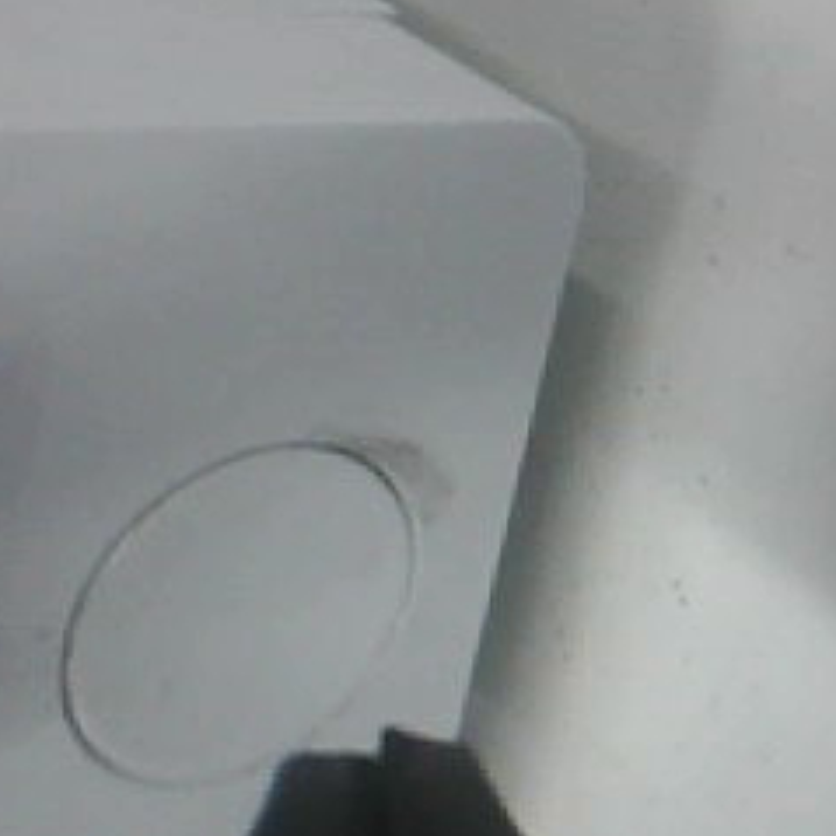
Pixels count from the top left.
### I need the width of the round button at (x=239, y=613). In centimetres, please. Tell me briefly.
From the image, the width of the round button at (x=239, y=613) is estimated at 3.4 centimetres.

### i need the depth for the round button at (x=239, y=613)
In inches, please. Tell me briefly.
Seen from the camera, the round button at (x=239, y=613) lies at a depth of 6.1 inches.

